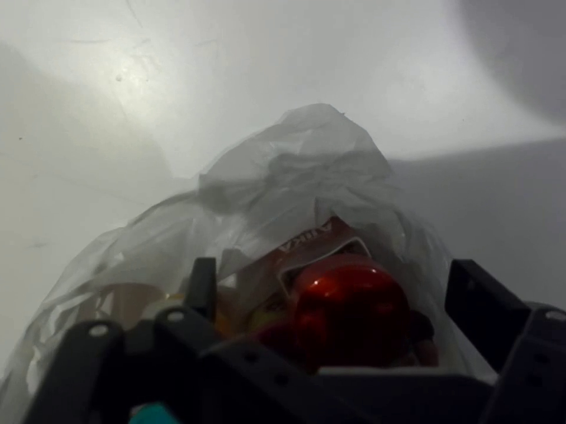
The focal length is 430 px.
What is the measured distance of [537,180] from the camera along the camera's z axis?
272 millimetres

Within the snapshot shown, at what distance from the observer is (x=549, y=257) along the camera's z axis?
282mm

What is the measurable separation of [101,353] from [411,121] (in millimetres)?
218

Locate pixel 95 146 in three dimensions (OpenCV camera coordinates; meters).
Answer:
(-0.109, -0.038, 0.244)

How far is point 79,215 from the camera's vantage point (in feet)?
0.819

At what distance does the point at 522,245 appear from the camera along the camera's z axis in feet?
0.916

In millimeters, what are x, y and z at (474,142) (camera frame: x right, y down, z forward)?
(112, -41, 265)

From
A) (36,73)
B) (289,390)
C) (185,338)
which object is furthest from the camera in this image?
(36,73)

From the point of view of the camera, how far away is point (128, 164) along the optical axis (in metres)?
0.248

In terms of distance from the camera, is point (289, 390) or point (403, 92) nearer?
point (289, 390)

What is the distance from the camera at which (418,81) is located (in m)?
0.255

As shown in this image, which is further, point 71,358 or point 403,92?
point 403,92

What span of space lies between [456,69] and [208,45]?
142 millimetres

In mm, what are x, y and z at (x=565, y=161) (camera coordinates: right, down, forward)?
(168, -30, 271)

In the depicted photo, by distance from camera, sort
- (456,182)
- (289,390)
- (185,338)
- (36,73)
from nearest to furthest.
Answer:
(289,390), (185,338), (36,73), (456,182)

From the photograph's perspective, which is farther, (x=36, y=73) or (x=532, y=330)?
(x=36, y=73)

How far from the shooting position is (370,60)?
0.250m

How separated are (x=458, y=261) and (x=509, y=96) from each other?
14.9cm

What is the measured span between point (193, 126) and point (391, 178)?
4.75 inches

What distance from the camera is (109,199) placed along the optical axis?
0.820 feet

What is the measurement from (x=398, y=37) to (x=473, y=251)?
0.136m

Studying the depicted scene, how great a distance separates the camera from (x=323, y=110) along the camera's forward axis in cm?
25.3

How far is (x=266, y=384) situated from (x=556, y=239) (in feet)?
0.858
